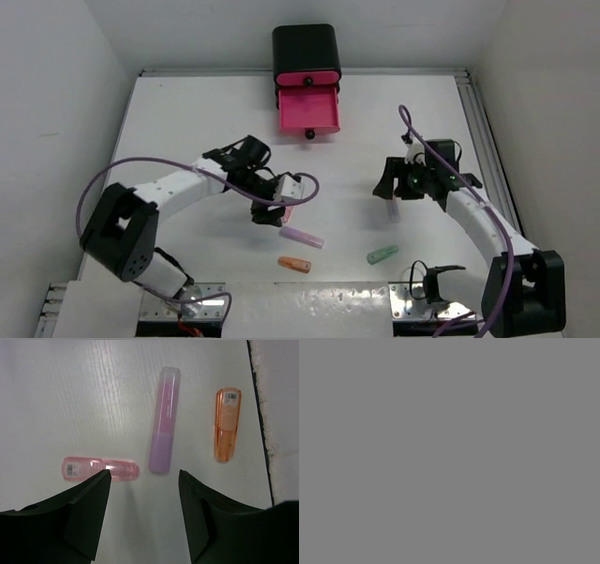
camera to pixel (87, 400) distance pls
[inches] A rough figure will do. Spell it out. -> Eight inches.
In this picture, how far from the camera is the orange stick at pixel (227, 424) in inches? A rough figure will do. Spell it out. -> Eight inches.
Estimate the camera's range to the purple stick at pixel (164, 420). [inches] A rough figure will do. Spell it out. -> Eight inches.
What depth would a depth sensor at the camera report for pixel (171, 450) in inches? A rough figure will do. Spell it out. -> Eight inches.
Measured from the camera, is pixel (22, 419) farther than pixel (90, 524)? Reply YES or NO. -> YES.
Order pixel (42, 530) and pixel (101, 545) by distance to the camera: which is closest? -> Pixel (42, 530).
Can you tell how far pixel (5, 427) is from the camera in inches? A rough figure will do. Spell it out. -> Eight inches.
